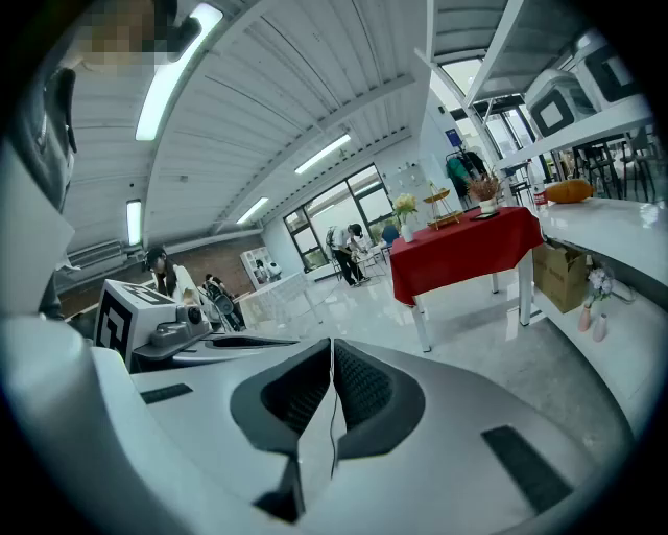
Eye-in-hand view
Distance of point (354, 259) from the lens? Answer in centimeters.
296.8 cm
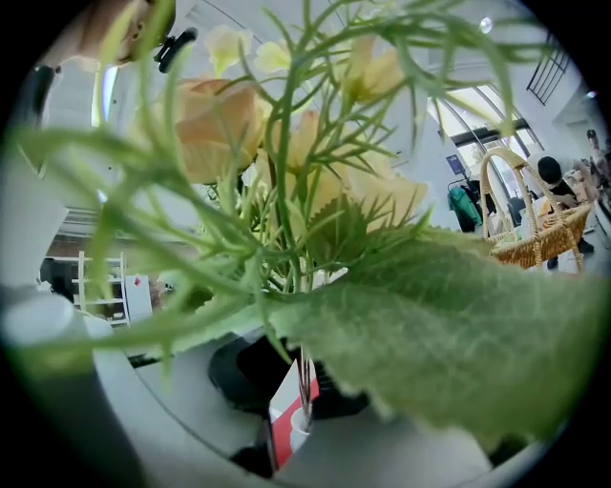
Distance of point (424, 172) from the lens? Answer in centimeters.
237.4 cm
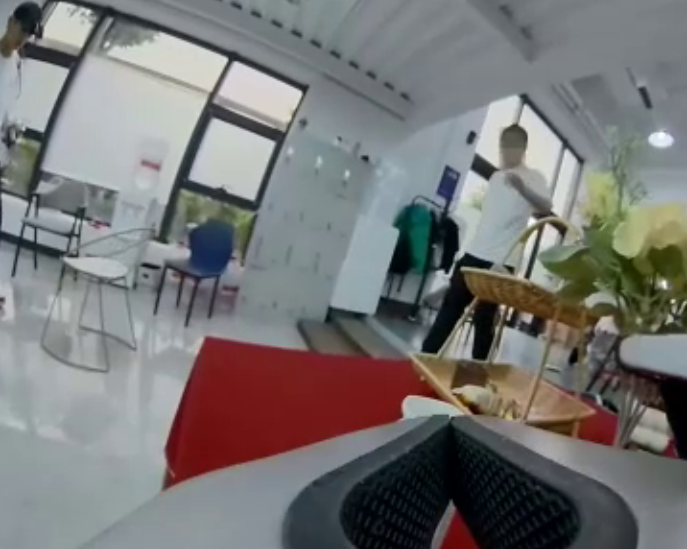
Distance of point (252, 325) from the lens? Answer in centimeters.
269.3 cm
